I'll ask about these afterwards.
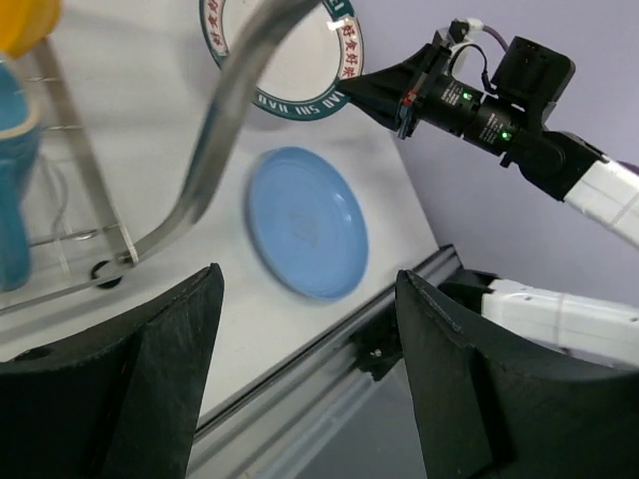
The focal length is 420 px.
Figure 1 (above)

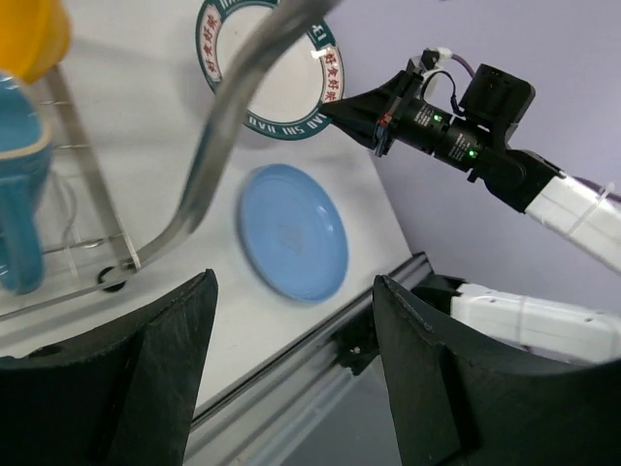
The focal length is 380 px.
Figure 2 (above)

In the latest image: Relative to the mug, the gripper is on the right.
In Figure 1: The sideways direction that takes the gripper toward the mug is left.
